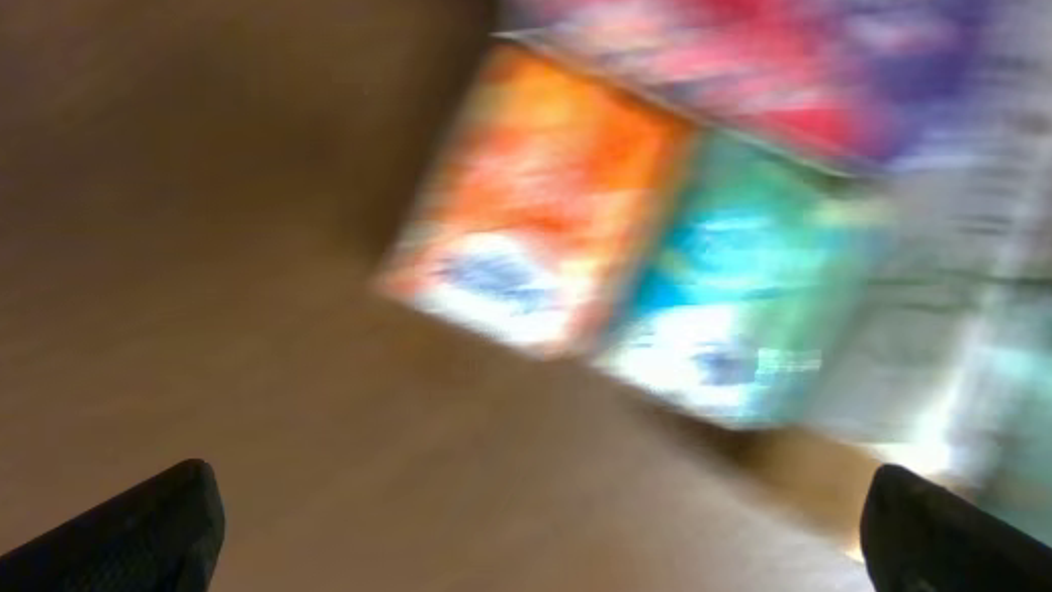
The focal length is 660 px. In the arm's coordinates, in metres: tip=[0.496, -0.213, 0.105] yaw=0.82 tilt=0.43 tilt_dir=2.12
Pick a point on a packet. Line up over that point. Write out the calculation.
Packet: at (524, 237)
Where the gripper would land: (496, 366)
Error right in the picture ≈ 0.006 m
Error up in the picture ≈ 0.039 m
Picture right, in the arm's axes = (cos(yaw), sin(yaw)) = (cos(0.82), sin(0.82)) = (0.682, 0.731)
Picture up, in the arm's axes = (-sin(yaw), cos(yaw)) = (-0.731, 0.682)
Move = error right × picture right + error up × picture up = 0.006 × (0.682, 0.731) + 0.039 × (-0.731, 0.682) = (-0.024, 0.031) m
Target = tip + move = (0.496, -0.213) + (-0.024, 0.031) = (0.472, -0.182) m
Distance to move = √((-0.024)² + 0.031²) = 0.039 m
Lined up already (within 0.02 m)? 0.039 ≥ 0.02, so no
